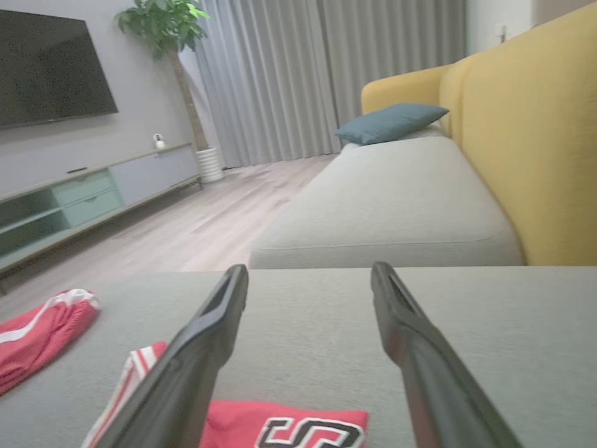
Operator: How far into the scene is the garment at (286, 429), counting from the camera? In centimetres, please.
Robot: 19.0 centimetres
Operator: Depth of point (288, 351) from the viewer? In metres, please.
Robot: 0.300 metres
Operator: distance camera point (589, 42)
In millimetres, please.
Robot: 384 millimetres
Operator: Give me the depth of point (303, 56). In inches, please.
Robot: 140.9 inches
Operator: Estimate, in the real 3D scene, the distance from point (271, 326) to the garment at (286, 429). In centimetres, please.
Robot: 15.8 centimetres
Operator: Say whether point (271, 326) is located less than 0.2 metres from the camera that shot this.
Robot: No
